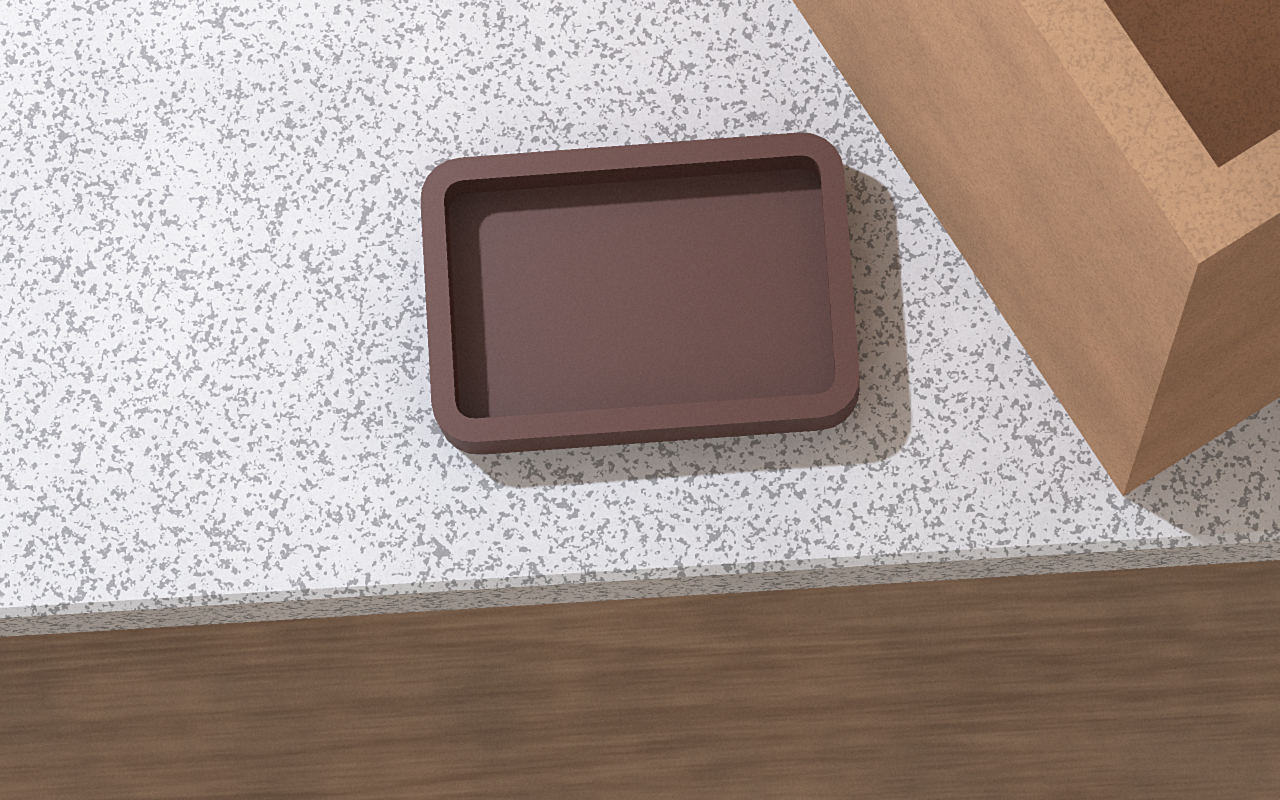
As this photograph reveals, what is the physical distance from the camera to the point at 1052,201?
0.827 metres

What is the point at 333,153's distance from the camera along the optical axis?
3.203 feet

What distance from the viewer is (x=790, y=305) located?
0.961 metres

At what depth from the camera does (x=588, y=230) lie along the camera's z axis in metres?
0.967

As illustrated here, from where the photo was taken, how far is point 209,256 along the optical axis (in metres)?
0.973

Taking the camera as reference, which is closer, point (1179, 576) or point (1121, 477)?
point (1121, 477)

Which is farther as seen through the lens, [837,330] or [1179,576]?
[1179,576]

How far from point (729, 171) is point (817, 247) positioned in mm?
26

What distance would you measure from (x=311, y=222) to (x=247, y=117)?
0.029m

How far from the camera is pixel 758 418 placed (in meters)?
0.944

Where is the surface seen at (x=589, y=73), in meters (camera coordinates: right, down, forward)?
(-0.011, -0.073, 0.977)

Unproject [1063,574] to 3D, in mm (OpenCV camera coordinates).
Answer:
(167, 69, 1716)

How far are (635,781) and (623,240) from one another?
30.10 inches

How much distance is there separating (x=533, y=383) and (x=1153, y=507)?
13.8 cm

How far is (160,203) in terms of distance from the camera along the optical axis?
38.42 inches

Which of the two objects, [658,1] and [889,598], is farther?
[889,598]

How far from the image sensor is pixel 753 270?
37.91 inches
